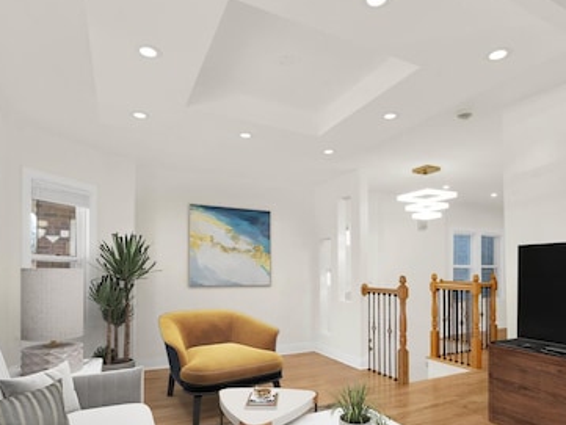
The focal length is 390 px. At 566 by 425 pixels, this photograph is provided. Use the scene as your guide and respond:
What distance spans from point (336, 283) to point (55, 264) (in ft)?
11.3

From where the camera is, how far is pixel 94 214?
14.1 feet

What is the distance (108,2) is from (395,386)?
13.1ft

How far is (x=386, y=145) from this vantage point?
4.21m

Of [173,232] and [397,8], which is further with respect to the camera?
[173,232]

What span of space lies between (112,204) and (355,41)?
3.27 meters

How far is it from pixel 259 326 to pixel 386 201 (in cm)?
374

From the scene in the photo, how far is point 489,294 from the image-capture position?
4489 millimetres

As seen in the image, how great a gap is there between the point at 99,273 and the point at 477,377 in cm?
427

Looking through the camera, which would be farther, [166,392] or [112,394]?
[166,392]

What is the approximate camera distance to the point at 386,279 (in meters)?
6.61

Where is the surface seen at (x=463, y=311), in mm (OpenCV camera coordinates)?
(3143, 1735, 6356)

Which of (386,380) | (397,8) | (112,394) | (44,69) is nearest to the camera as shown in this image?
(397,8)

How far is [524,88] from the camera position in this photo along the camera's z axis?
9.40ft

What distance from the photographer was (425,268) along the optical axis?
703 cm

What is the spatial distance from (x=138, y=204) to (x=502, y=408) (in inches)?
174

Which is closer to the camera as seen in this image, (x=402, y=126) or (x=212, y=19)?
(x=212, y=19)

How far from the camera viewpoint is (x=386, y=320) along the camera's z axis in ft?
15.6

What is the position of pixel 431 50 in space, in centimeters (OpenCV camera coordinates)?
(89, -93, 237)

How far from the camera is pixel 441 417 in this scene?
9.66 ft

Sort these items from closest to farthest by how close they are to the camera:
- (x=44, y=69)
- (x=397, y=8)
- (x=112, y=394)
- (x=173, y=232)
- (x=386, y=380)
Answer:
(x=397, y=8)
(x=112, y=394)
(x=44, y=69)
(x=386, y=380)
(x=173, y=232)

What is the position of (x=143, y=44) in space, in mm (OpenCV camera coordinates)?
(-798, -949, 2442)

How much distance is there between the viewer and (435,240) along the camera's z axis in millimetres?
7213
